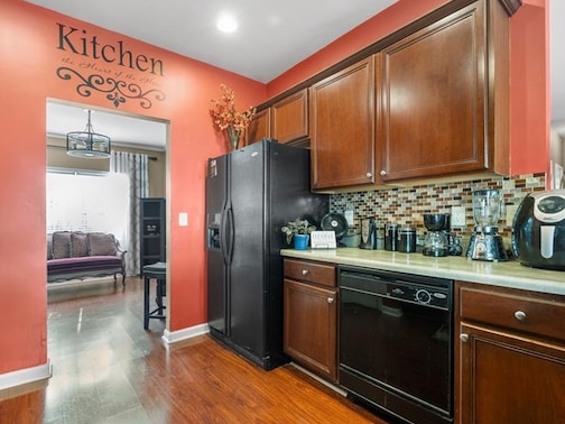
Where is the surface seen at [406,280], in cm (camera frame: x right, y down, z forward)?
(64, 36, 166)

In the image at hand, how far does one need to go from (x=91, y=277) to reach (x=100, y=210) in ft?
4.69

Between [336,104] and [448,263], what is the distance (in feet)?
4.56

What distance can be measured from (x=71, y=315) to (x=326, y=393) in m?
3.13

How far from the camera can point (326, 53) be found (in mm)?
2971

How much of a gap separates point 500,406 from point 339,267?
97cm

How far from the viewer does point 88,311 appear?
144 inches

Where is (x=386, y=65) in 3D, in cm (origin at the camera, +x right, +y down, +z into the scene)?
(68, -97, 215)

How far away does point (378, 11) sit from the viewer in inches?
99.5

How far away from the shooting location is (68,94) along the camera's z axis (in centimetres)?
234

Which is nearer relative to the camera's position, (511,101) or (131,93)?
(511,101)

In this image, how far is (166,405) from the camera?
1849mm

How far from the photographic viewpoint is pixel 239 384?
2.13 m

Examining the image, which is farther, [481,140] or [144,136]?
[144,136]

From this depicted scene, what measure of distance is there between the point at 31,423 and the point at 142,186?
5138 millimetres

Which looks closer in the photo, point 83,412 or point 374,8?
point 83,412

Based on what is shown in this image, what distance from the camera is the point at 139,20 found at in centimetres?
247

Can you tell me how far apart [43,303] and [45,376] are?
52 cm

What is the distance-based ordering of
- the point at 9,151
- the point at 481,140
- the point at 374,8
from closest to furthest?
the point at 481,140 → the point at 9,151 → the point at 374,8

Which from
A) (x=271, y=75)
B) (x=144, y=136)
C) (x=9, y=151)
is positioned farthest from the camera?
(x=144, y=136)

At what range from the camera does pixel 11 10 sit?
2122 millimetres

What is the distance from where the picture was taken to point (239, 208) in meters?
2.61

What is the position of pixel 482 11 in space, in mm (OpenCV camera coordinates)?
(1031, -1039, 1729)
